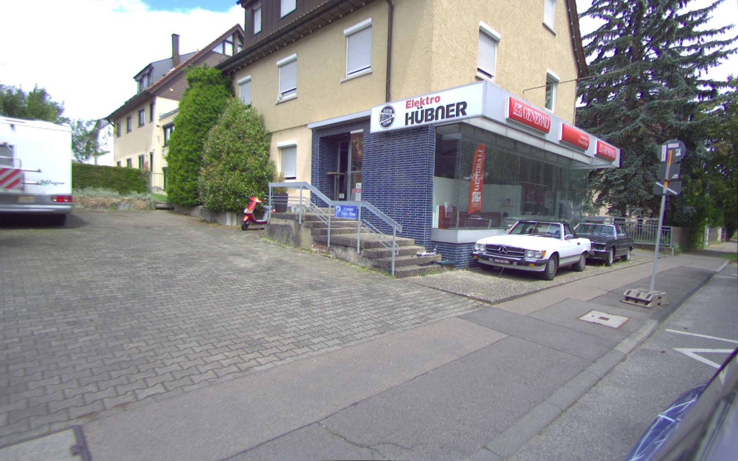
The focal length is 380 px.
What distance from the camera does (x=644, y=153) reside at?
65.6ft

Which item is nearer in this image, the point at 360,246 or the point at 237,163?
the point at 360,246

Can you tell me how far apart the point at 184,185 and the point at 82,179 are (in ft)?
13.1

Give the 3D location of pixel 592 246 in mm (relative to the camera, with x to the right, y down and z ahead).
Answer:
(6409, 553, 10711)

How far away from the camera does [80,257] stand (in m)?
7.22

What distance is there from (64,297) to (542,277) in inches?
347

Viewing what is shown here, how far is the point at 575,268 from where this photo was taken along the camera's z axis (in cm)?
926

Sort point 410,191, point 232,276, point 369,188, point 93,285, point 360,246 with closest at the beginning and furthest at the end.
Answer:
point 93,285 < point 232,276 < point 360,246 < point 410,191 < point 369,188

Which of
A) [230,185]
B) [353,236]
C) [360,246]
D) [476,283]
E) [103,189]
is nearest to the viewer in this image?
[476,283]

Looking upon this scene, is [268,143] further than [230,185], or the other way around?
[268,143]

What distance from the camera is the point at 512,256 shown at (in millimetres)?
8372

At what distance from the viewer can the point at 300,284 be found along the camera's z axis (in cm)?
660

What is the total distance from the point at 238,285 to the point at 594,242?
10.8m

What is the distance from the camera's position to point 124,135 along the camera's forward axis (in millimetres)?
31238

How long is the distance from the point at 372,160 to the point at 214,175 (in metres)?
6.16

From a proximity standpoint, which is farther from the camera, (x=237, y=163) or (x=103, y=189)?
(x=103, y=189)

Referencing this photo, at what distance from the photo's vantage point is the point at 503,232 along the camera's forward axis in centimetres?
1070

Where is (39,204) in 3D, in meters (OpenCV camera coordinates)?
(-8.24, -0.52, 9.68)

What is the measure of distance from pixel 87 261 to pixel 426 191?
729 cm

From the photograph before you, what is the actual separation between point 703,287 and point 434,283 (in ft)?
23.9

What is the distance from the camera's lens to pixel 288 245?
10.4 meters

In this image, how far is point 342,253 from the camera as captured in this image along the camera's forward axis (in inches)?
358

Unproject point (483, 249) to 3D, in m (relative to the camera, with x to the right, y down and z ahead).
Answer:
(2.87, 0.54, 9.15)
